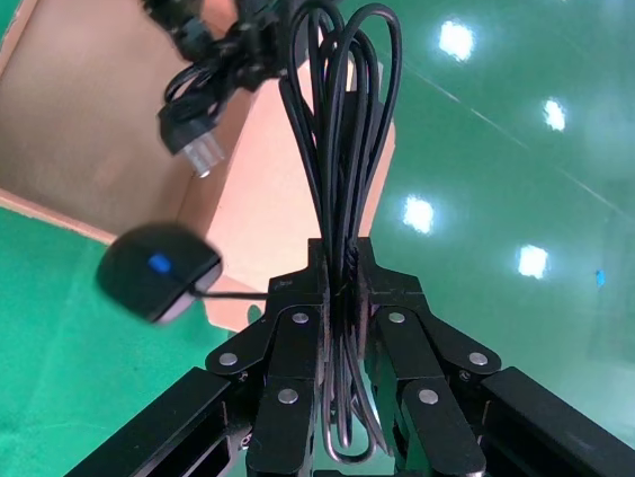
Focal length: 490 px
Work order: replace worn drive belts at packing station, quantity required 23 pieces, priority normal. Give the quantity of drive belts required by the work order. 23 pieces
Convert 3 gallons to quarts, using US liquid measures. 12 quarts
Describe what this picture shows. A black gripper holds a looped bundle of black cable above a green surface, with a black computer mouse and an open cardboard box nearby.
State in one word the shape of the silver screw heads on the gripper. Round
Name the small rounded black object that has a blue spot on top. A computer mouse
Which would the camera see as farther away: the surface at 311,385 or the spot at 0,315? the spot at 0,315
